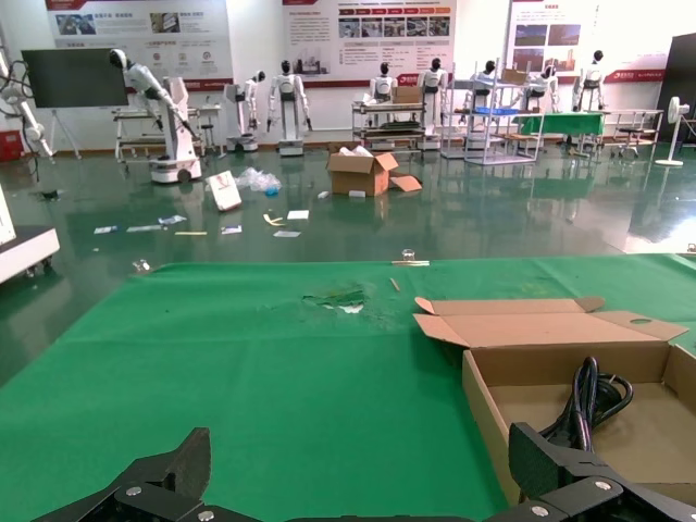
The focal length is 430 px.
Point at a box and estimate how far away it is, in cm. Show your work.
Location: (353, 173)
Opposite edges: (332, 175), (388, 174)
Size in pixels = sqrt((388 - 332)^2 + (175 - 174)^2) = 56 px
True size ≈ 54.5 cm
Depth = focal length * true size / size in pixels = 430 * 54.5 / 56 = 418.5 cm
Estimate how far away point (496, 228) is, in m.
3.212
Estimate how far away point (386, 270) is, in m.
0.785
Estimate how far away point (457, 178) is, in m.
4.628
